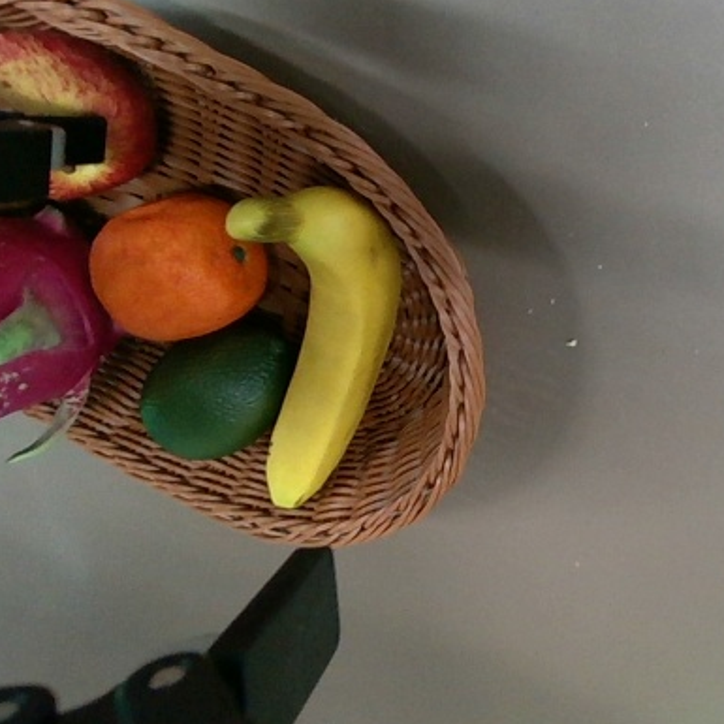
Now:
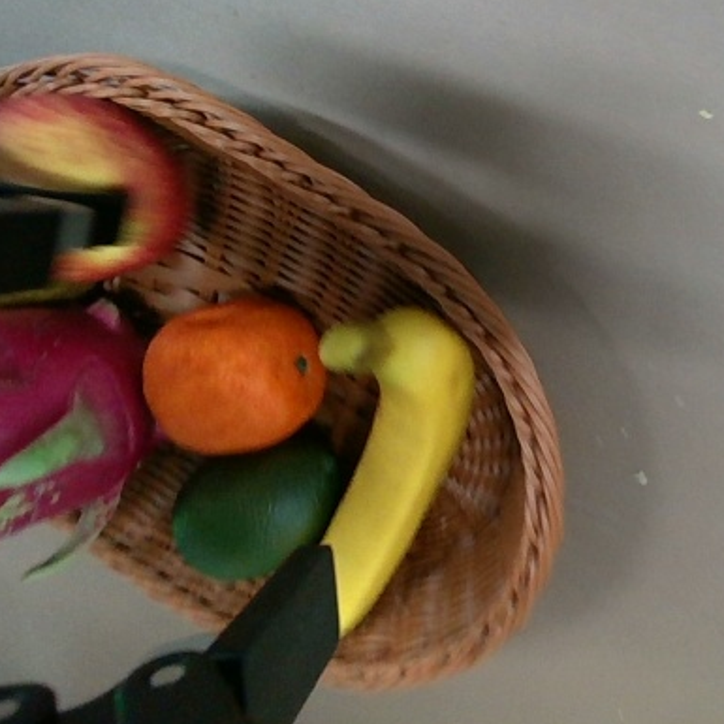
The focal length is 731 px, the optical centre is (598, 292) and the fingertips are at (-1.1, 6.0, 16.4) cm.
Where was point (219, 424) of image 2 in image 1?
[163, 311]
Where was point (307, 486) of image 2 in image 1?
[258, 366]
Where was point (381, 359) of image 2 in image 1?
[290, 231]
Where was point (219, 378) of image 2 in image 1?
[156, 268]
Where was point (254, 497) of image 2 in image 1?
[209, 379]
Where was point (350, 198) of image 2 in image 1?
[252, 83]
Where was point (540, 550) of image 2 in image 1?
[466, 406]
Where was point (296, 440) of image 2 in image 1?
[243, 326]
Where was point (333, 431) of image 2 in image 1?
[284, 319]
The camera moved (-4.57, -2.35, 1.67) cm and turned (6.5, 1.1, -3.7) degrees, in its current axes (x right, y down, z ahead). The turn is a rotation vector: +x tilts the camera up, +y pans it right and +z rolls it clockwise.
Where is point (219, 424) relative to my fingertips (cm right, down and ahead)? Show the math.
Match in image 1: (163, 311)
Lens distortion: small
With the camera's turn undone = (163, 311) rotated by (-6.5, -1.1, 3.7) degrees = (137, 366)
Parallax in x = 137 - 219 = -82 px
Pixels from centre = 137 - 598 = -461 px
Depth = (focal length * move right - pixels from centre * move ahead) / parallax = (731 * (-4.57) - (-461) * 1.67) / (-82) = (-3340.67 - (-769.87)) / (-82) = -2570.8 / (-82) = 31.4 cm
Right of the camera ≈ -16.5 cm
Down from the camera ≈ 5.7 cm
Offset = (right, down, depth) - fingertips = (-16.5, 5.7, 31.4) - (-1.1, 6.0, 16.4) = (-15.4, -0.3, 15.0) cm
If I closed now, would that point be between the fingertips? no
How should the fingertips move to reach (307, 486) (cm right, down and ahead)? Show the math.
Match in image 1: (258, 366)
Lens distortion: small
With the camera's turn undone = (258, 366) rotated by (-6.5, -1.1, 3.7) degrees = (228, 429)
Parallax in x = 228 - 307 = -79 px
Pixels from centre = 228 - 598 = -370 px
Depth = (focal length * move right - pixels from centre * move ahead) / parallax = (731 * (-4.57) - (-370) * 1.67) / (-79) = (-3340.67 - (-617.9)) / (-79) = -2722.77 / (-79) = 34.5 cm
Right of the camera = (x - centre x) * depth / focal length = (307 - 598) * 34.5 / 731 = -13.7 cm
Down from the camera = (y - centre y) * depth / focal length = (486 - 292) * 34.5 / 731 = 9.2 cm
Offset = (right, down, depth) - fingertips = (-13.7, 9.2, 34.5) - (-1.1, 6.0, 16.4) = (-12.6, 3.2, 18.1) cm
If I closed now, would that point be between the fingertips? no
